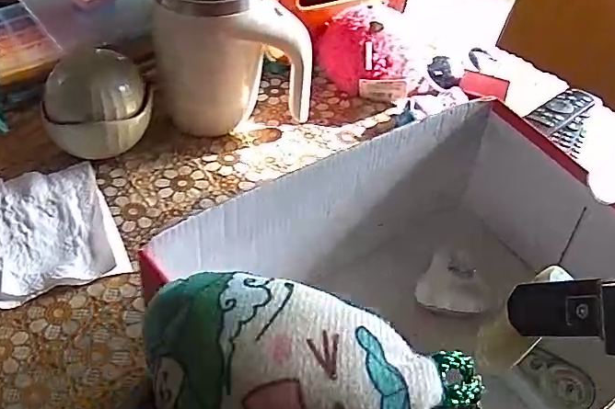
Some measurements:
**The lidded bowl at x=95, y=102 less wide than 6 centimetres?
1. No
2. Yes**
1. No

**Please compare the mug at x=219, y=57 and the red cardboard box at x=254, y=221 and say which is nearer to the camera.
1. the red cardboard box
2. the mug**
1. the red cardboard box

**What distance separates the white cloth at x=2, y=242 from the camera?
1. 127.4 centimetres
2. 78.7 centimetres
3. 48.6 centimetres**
3. 48.6 centimetres

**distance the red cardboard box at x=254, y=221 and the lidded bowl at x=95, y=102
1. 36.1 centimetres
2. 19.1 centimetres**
2. 19.1 centimetres

